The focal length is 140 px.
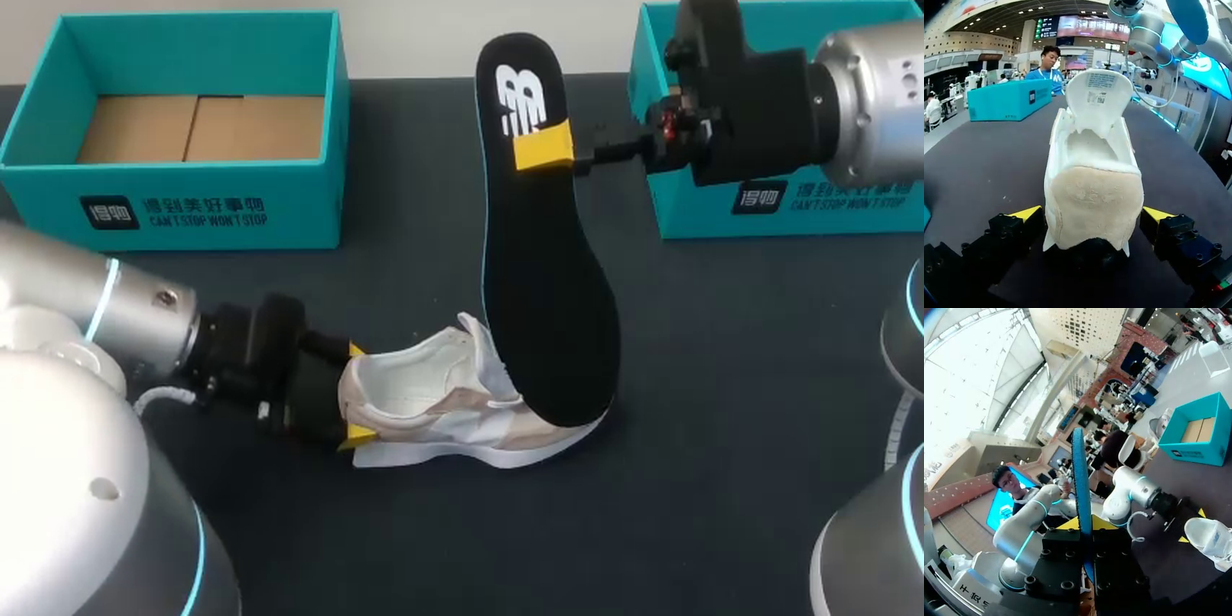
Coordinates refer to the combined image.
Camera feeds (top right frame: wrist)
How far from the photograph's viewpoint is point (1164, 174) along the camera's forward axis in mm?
239

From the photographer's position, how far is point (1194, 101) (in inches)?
87.64

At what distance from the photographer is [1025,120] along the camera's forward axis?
0.453m

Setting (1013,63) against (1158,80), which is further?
(1013,63)

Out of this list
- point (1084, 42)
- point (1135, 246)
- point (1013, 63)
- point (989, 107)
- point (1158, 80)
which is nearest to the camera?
point (1135, 246)

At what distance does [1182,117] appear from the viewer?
2.323 m

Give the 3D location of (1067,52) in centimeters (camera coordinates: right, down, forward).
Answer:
(-67.5, -500.4, 537.3)

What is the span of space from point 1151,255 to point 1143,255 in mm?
11

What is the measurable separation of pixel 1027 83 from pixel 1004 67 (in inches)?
297.31

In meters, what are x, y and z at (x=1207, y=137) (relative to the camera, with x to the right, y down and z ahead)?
(1.715, -0.239, 1.177)

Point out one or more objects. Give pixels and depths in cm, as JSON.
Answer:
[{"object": "tongue", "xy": [1099, 96], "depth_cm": 14.9}]

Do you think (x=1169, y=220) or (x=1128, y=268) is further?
(x=1128, y=268)

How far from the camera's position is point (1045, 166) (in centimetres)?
24.8

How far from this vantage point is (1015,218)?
0.229 feet

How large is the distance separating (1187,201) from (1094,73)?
0.837 feet

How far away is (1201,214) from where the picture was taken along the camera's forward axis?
14.4 centimetres

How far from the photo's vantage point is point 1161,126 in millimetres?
522

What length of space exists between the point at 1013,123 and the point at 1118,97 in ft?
1.320
